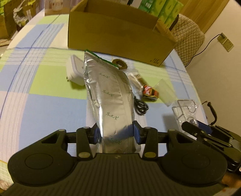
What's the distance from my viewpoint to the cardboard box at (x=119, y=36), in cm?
28.8 cm

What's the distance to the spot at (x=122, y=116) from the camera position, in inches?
5.4 in

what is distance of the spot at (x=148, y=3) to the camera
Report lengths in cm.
41.4 cm

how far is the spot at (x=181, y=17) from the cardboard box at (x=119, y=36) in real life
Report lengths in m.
0.638 m

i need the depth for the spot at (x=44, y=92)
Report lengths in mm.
224 mm

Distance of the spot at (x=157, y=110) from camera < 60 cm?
yes

